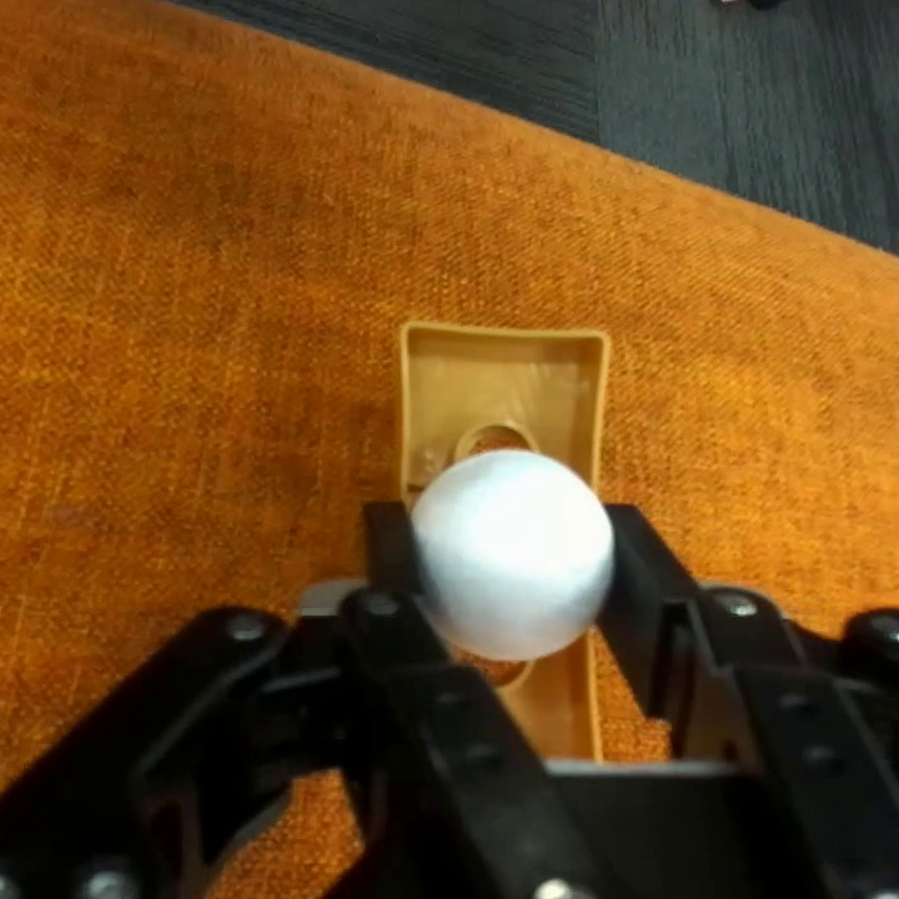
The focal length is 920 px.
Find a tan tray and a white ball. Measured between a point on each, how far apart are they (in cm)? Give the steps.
Tan tray: at (501, 388), depth ≈ 18.9 cm
White ball: at (507, 516), depth ≈ 14.7 cm
Difference across the image ≈ 2.4 cm
Depth difference = 18.9 - 14.7 = 4.2 cm
Distance = √(difference across the image² + depth difference²) = √(2.4² + 4.2²) = 4.8 cm
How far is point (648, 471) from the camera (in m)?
0.23
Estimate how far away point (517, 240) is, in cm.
24.4
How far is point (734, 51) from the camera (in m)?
1.06
